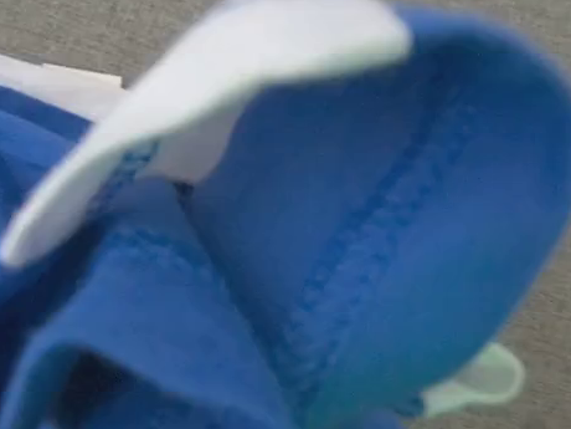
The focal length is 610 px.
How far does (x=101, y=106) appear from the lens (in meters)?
0.197

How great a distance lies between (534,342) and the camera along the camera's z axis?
20.1cm

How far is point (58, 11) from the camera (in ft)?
0.667

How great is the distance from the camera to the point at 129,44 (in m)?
0.204

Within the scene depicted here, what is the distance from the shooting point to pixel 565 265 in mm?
209

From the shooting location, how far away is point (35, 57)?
19.7cm

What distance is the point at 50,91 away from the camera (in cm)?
19.1

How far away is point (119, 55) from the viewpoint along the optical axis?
0.202 m

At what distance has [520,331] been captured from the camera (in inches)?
7.94
